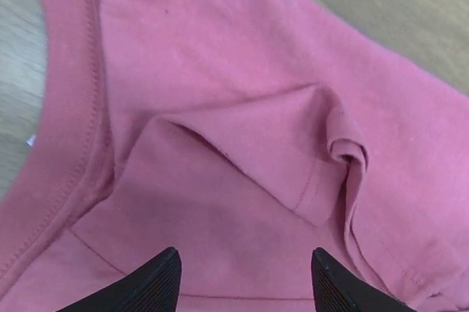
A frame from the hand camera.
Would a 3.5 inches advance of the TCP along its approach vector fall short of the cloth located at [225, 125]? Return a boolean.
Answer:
false
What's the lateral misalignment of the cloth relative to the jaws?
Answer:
About 0.3 inches to the left.
